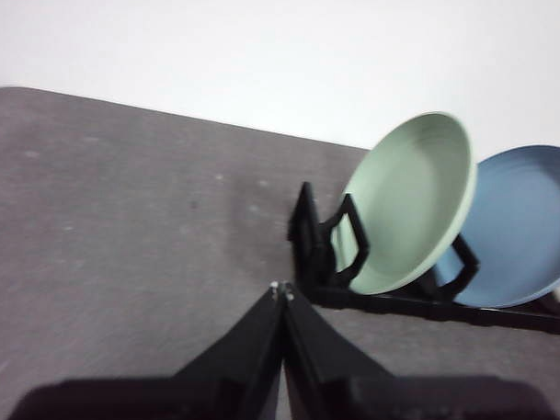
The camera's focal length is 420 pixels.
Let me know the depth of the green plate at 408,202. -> Looks like 0.45 m.
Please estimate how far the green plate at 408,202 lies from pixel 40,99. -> Estimated: 0.59 m.
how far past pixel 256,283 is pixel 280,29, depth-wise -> By about 0.25 m.
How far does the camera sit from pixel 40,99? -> About 0.67 m from the camera.
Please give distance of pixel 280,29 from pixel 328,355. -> Somewhere around 0.68 m.
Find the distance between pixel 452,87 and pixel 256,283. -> Somewhere around 0.56 m.
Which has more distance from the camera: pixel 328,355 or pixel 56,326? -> That would be pixel 56,326.
